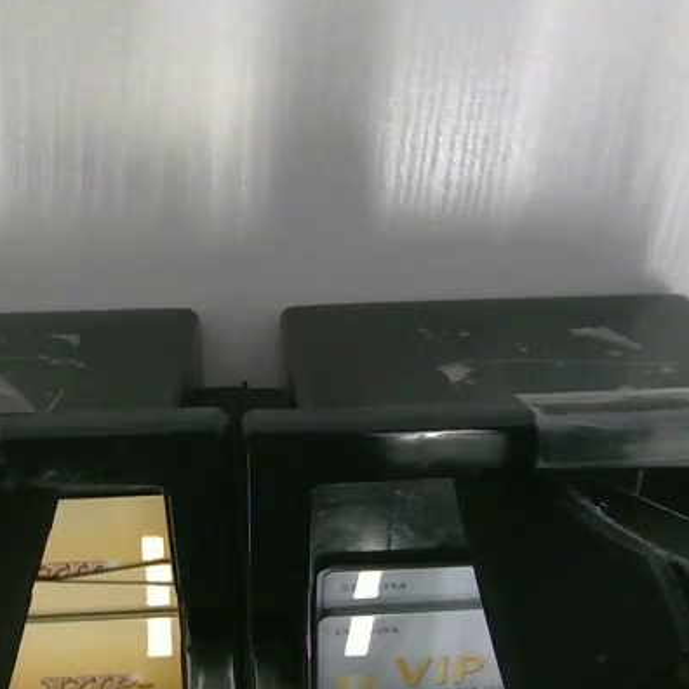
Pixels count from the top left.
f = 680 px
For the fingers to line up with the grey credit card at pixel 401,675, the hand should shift 42 millimeters to the right.
